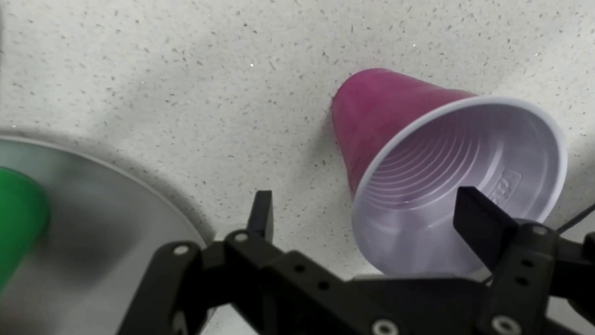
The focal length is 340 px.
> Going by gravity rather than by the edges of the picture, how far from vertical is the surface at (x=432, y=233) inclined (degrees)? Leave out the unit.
10
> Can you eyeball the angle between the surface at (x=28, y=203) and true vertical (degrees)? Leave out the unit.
5
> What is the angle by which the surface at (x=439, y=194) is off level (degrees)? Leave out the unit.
64
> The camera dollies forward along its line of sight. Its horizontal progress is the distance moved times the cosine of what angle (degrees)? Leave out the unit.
60
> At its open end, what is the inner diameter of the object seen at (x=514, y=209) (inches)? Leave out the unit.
3
